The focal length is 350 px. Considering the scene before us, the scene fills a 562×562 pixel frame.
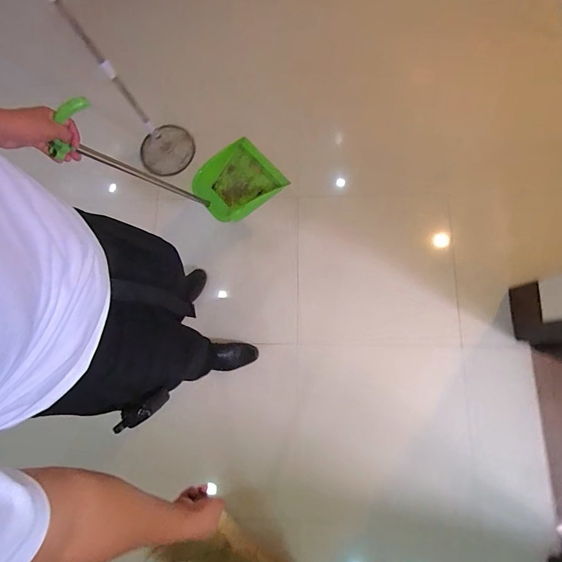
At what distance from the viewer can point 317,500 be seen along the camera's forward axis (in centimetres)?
120.1

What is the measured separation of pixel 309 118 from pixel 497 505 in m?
2.040

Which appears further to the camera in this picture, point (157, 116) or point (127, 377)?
point (157, 116)

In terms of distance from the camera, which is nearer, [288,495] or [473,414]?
[288,495]

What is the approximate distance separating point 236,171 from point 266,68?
112.0 centimetres

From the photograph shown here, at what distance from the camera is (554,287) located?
1.042 meters

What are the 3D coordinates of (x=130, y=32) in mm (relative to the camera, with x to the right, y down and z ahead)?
(-797, -1314, 1854)

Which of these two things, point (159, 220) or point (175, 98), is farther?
point (175, 98)

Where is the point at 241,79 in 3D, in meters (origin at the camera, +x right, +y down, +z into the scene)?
(-0.227, -1.149, 2.000)

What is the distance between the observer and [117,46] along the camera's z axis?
1866 mm

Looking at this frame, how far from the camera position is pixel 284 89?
6.580ft

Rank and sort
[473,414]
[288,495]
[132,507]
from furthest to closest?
1. [473,414]
2. [288,495]
3. [132,507]

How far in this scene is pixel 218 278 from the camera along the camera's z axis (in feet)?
4.567

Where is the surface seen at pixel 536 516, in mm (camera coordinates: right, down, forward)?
(854, 787, 1172)

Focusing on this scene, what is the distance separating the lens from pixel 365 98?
2018 mm

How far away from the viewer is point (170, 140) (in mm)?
1499

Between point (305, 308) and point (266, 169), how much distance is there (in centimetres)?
54.2

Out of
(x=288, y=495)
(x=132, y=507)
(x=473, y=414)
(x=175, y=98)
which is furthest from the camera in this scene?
(x=175, y=98)

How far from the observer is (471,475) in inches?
51.55

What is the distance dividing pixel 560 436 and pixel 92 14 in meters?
2.888

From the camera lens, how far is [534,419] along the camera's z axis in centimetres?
121.6

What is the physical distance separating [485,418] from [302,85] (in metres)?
1.873

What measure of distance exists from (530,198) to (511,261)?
1.323 ft
